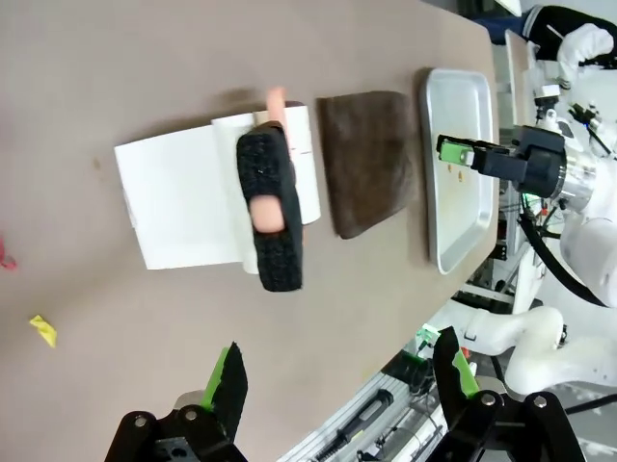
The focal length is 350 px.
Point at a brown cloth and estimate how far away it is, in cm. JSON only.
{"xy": [364, 127], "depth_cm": 40.4}
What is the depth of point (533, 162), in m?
0.36
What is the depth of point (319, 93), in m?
0.36
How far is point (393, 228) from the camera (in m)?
0.50
